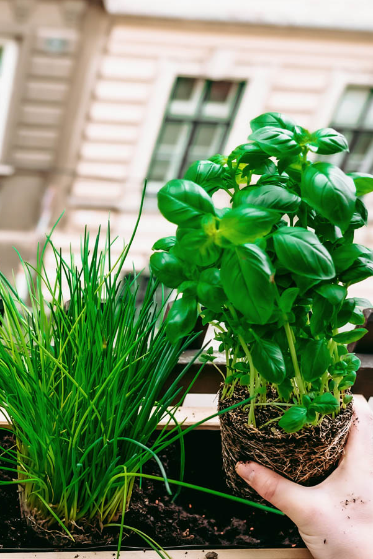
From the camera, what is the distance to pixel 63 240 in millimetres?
6147

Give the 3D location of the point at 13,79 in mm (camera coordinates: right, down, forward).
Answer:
(-1628, -1889, 5288)

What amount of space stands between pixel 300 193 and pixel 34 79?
5.45 metres

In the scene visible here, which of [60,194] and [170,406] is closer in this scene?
[170,406]

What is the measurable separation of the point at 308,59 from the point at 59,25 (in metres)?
2.58

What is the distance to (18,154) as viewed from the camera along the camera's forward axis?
548 centimetres

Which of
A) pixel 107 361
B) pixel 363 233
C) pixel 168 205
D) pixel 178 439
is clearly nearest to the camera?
pixel 168 205

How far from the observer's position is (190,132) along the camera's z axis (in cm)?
586

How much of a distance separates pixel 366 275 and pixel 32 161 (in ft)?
18.0

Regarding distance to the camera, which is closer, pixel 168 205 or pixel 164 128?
pixel 168 205

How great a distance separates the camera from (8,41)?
5.22 metres

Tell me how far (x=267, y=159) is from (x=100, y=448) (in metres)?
0.30

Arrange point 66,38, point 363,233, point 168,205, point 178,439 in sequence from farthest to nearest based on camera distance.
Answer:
point 363,233, point 66,38, point 178,439, point 168,205

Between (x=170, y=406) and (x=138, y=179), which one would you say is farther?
(x=138, y=179)

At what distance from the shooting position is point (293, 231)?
15.7 inches

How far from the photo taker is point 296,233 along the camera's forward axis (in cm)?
39

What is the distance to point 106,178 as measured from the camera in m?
5.92

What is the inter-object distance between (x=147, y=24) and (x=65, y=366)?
17.8ft

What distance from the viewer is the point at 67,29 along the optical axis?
5179 mm

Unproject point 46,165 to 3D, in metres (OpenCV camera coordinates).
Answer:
(-1.41, -1.15, 5.63)

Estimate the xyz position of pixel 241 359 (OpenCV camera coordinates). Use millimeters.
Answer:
(67, 99, 685)

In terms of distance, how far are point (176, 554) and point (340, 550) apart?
15 cm

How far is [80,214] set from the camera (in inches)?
236
